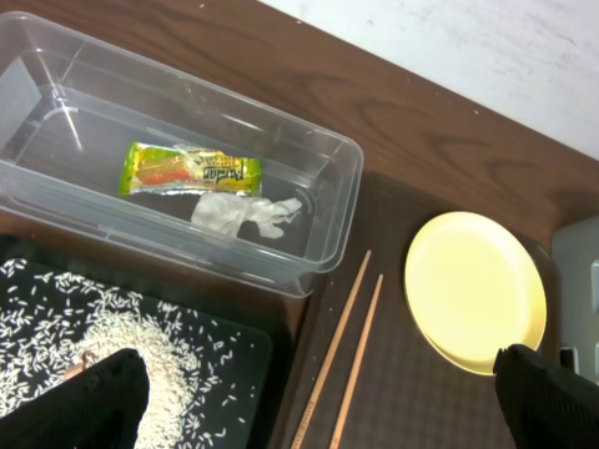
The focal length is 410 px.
Q: Along the line the hand is pointing, how far ahead of the fingertips does the snack wrapper lie?
A: 32.2 centimeters or so.
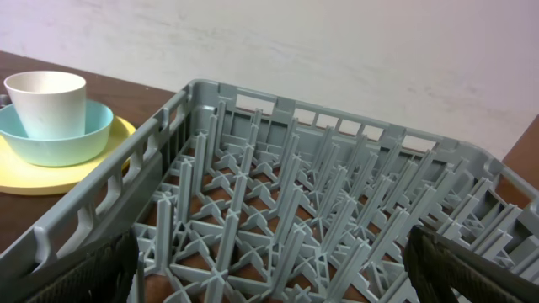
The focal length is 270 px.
Q: Along the line the hand is pointing, how far ahead of the fingertips does the light blue bowl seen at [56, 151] lie?
A: 20.2 centimeters or so.
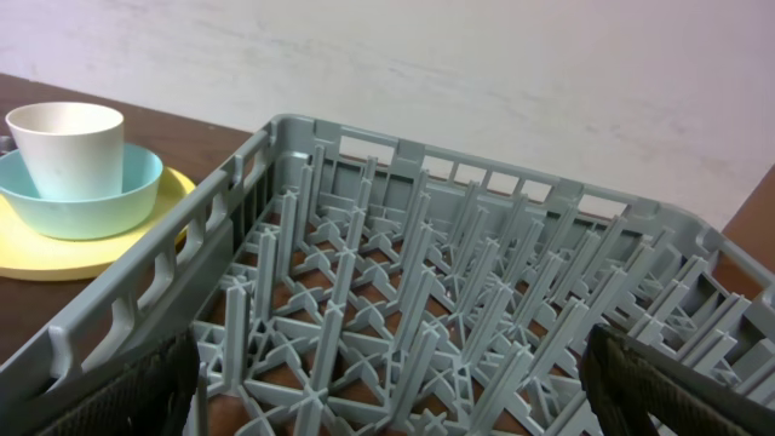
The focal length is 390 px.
Q: Along the line the hand is pointing, how far ahead of the fingertips does the light blue bowl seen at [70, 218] lie?
A: 19.9 centimeters or so.
